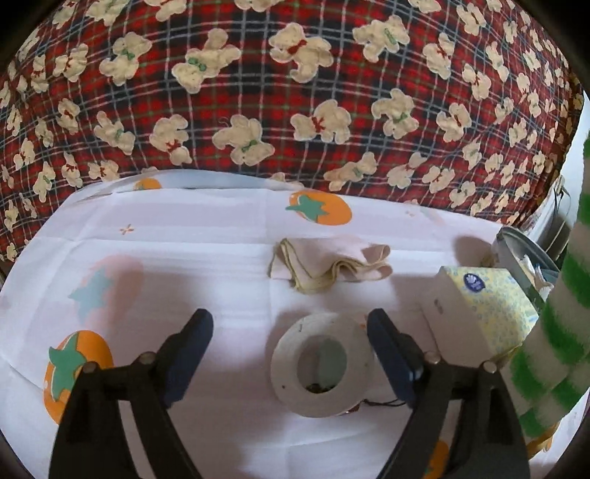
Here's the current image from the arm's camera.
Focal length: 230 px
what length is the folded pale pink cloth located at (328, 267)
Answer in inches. approximately 4.2 in
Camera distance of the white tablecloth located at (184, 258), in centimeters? approximately 19.8 cm
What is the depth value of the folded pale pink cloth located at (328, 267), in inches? approximately 7.5 in
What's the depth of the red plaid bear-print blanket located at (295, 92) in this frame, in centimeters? approximately 21.0 cm
